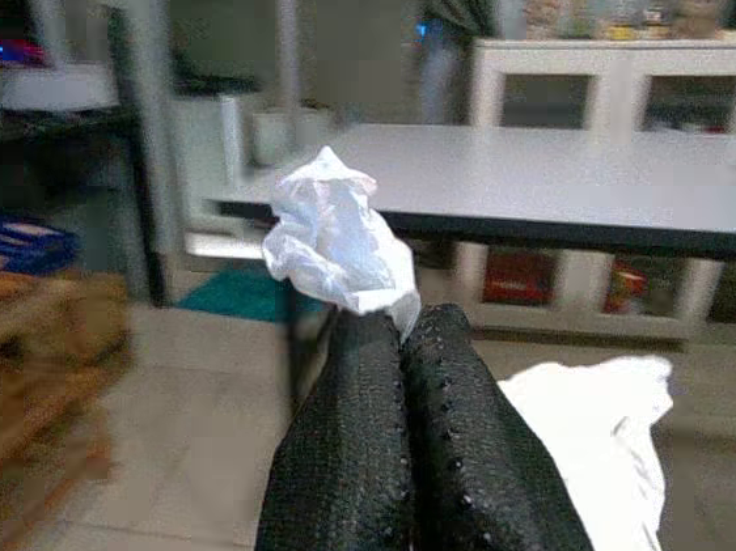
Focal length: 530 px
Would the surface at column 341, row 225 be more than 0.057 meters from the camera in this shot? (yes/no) Yes.
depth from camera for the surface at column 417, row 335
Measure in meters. 0.083 meters.
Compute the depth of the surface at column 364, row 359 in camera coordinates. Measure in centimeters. 7.1 centimeters.
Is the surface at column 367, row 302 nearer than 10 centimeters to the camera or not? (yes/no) Yes.
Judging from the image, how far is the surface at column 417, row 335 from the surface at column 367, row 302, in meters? 0.009 meters.
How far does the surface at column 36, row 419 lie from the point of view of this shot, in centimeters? 87.6 centimeters.
